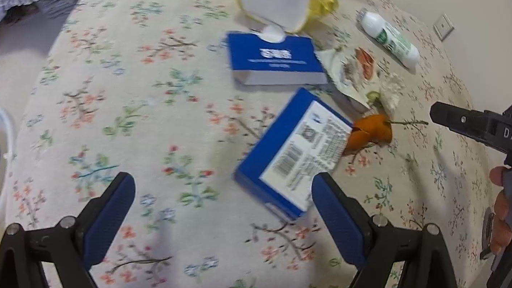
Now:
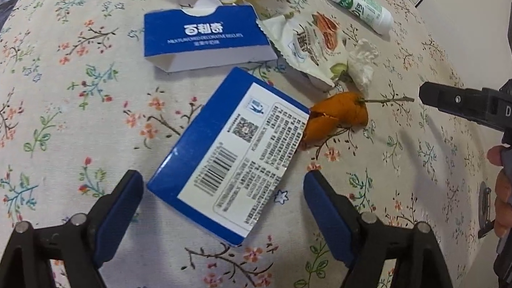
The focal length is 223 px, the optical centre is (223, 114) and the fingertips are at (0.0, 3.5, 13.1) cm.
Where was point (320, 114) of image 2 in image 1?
[357, 129]
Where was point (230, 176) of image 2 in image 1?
[297, 165]
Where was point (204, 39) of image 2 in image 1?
[277, 62]
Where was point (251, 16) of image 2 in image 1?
[310, 47]
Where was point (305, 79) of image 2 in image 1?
[347, 102]
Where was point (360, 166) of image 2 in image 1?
[384, 174]
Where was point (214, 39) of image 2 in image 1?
[284, 63]
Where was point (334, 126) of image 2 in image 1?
[367, 140]
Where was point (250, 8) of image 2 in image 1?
[308, 40]
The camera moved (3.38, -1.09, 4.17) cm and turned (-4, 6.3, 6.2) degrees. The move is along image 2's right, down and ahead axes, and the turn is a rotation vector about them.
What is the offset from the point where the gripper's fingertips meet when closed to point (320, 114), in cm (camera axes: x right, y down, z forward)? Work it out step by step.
In image 1: (357, 129)
Lens distortion: large, but it mostly cancels out here
Without the rotation = (357, 129) rotated by (4, -6.3, -6.2) degrees = (326, 101)
Disparity in y = 101 - 114 = -13 px
Pixels from centre = 101 - 114 = -13 px
Depth = (focal length * move down - pixels from centre * move ahead) / disparity = (223 * (-1.09) - (-13) * 4.17) / (-13) = (-243.07 - (-54.21)) / (-13) = -188.86 / (-13) = 14.5 cm
Right of the camera ~ 6.7 cm
Down from the camera ~ 0.0 cm
From the fingertips = (right, down, depth) - fingertips = (6.7, 0.0, 14.5) - (0.0, 3.5, 13.1) = (6.7, -3.5, 1.4) cm
Between the fingers? no
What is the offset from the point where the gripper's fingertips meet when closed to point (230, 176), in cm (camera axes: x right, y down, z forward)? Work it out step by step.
In image 1: (297, 165)
Lens distortion: too large to triangulate
Depth by eye ~ 10.7 cm
Right of the camera = (x - centre x) * depth / focal length = (230 - 223) * 10.7 / 223 = 0.3 cm
Down from the camera = (y - centre y) * depth / focal length = (176 - 114) * 10.7 / 223 = 3.0 cm
From the fingertips = (right, down, depth) - fingertips = (0.3, 3.0, 10.7) - (0.0, 3.5, 13.1) = (0.3, -0.5, -2.4) cm
Between the fingers? maybe
